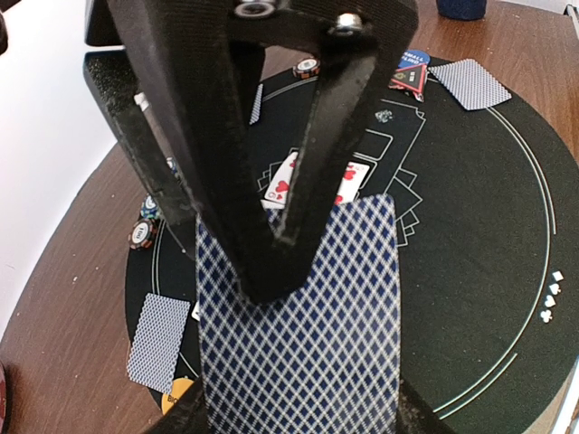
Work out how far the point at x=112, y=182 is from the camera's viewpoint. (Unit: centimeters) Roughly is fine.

43

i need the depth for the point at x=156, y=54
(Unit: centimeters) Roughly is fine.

3

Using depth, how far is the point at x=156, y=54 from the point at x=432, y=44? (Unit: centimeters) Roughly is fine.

43

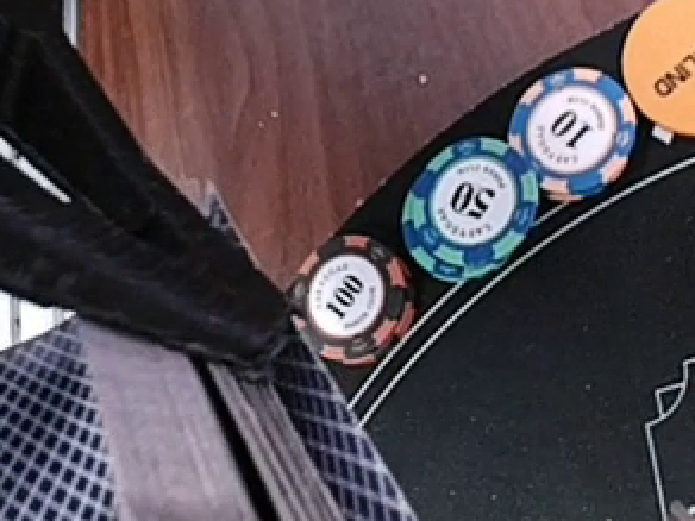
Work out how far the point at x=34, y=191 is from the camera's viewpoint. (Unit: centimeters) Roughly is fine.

9

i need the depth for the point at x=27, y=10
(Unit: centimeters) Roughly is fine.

12

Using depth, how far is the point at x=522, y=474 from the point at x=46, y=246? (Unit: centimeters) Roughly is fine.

17

